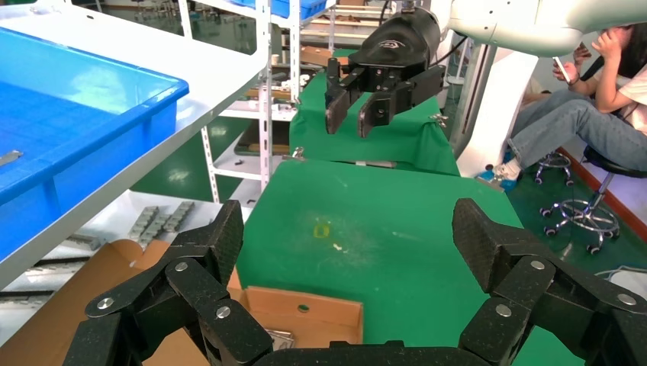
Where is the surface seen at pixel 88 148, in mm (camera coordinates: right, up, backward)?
(-200, 33, -280)

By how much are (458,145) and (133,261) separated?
6.006ft

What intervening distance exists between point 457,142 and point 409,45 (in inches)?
68.01

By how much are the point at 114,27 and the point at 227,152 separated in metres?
1.07

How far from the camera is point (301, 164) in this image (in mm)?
923

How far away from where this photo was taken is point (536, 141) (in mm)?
1711

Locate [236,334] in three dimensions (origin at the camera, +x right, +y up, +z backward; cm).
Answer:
(-2.1, -3.5, -7.7)

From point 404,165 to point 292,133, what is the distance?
0.49 metres

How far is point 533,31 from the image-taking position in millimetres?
476

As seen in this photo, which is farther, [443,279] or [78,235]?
[78,235]

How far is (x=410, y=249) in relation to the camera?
2.167ft

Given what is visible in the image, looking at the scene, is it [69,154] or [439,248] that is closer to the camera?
[69,154]

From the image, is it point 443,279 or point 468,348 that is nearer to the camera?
point 468,348

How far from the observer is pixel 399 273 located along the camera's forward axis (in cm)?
60.7

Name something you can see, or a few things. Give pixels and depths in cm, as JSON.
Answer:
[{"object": "person", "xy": [602, 99], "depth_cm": 157.4}, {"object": "blue tray", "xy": [91, 115], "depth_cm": 42.2}, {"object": "cardboard box", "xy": [305, 319], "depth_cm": 50.6}]

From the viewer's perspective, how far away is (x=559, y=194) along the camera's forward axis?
7.925 ft

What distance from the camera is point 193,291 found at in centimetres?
9.3

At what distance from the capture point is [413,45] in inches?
13.80
